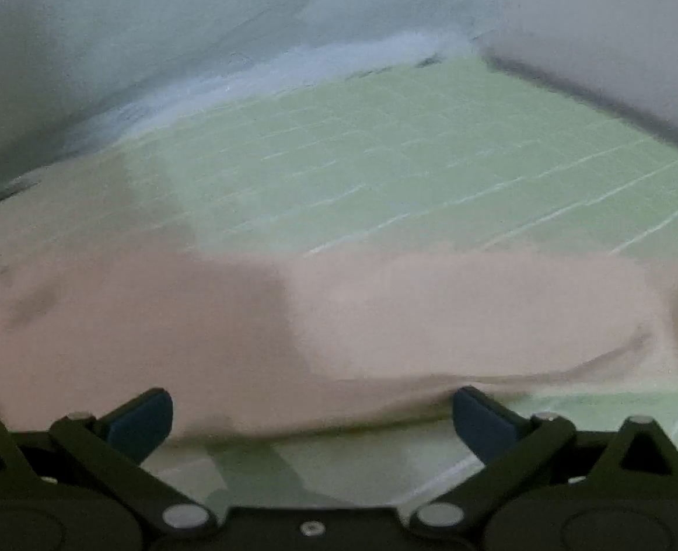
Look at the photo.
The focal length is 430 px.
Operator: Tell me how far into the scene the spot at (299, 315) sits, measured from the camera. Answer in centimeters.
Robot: 18.7 cm
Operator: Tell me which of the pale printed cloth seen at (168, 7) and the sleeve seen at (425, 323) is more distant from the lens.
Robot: the pale printed cloth
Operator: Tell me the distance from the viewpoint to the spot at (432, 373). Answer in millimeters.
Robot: 155 mm
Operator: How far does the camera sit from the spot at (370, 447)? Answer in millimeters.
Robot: 137 mm
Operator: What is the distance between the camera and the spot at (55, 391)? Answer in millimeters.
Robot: 152 mm
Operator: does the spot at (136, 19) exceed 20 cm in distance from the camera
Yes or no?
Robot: yes
